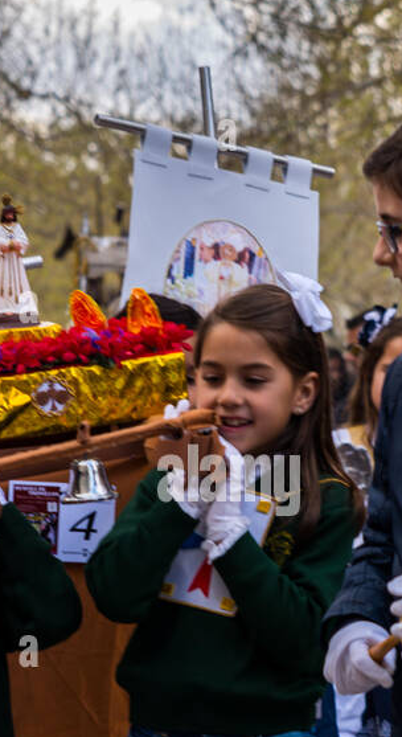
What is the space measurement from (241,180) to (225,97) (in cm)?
2558

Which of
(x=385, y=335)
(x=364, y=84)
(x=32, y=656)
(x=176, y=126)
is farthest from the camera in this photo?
(x=176, y=126)

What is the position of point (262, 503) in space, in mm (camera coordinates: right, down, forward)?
(109, 240, 3853)

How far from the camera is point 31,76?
2890cm

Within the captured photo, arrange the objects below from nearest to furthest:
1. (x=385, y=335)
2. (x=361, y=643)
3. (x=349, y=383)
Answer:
1. (x=361, y=643)
2. (x=385, y=335)
3. (x=349, y=383)

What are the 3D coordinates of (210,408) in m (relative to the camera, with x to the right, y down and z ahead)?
(0.02, 0.07, 3.88)

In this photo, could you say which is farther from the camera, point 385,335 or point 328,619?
point 385,335

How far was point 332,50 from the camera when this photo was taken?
2463 centimetres

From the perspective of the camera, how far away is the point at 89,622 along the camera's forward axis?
436 centimetres

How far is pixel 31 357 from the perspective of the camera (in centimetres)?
425

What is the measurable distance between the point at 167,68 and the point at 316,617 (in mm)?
30868

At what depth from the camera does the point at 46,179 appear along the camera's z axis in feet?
122

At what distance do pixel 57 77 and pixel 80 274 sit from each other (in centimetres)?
1634

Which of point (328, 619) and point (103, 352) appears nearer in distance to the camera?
point (328, 619)

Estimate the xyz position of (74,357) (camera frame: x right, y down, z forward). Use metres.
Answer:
(-0.25, -0.02, 4.24)

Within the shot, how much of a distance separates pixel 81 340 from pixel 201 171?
2.61 feet

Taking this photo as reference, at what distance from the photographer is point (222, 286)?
4.89m

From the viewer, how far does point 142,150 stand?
4.95m

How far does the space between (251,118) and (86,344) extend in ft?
83.5

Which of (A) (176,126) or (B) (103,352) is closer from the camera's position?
(B) (103,352)

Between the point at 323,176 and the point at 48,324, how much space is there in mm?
880

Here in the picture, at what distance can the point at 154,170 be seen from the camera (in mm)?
4940

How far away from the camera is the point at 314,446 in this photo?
3979 millimetres
